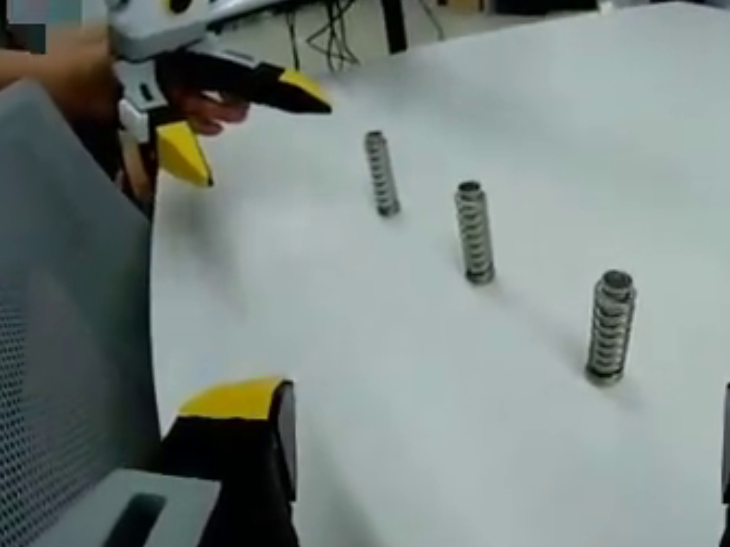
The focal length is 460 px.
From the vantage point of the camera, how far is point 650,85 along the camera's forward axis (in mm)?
412

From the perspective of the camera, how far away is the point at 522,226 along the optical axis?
27.0 centimetres

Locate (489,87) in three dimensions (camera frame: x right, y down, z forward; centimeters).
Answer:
(13.8, -21.3, 48.2)

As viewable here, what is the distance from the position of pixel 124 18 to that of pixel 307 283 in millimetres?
227

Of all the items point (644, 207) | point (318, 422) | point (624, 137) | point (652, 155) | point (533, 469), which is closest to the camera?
point (533, 469)

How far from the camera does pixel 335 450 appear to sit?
187 millimetres

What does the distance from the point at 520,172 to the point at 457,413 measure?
0.677ft

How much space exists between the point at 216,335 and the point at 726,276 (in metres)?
0.29

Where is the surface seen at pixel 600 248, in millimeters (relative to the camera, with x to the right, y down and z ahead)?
(133, -12, 237)

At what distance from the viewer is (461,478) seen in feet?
0.53

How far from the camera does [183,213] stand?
1.288 ft

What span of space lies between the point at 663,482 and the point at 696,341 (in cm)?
7.5

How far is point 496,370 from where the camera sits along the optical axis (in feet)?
0.64

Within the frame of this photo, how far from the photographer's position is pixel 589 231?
25.1cm

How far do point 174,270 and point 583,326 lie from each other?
274 millimetres

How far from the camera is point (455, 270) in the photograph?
0.26 meters

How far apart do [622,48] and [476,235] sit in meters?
0.54

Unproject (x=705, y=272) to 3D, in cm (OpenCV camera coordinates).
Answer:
(17.8, 0.6, 19.7)

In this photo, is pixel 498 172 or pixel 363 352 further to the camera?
pixel 498 172

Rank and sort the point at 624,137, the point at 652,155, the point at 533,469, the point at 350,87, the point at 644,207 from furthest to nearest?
the point at 350,87 > the point at 624,137 > the point at 652,155 > the point at 644,207 > the point at 533,469

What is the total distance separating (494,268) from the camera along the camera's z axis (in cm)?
24.8

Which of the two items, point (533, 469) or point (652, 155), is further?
point (652, 155)

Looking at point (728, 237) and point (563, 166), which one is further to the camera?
point (563, 166)
